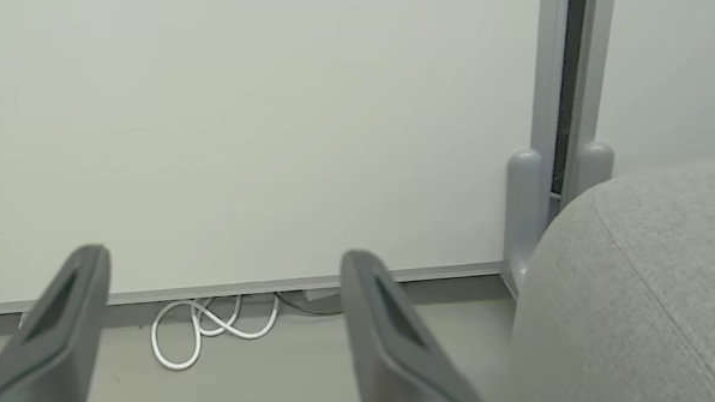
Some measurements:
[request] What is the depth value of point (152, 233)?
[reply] 30.9 inches
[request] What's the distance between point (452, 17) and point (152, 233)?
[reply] 18.3 inches
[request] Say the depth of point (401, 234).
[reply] 32.2 inches
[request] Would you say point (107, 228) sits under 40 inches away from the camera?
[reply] Yes
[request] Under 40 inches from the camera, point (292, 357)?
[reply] Yes
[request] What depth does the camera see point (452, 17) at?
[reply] 27.2 inches
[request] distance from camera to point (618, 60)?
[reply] 28.8 inches
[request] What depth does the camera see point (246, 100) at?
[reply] 28.0 inches
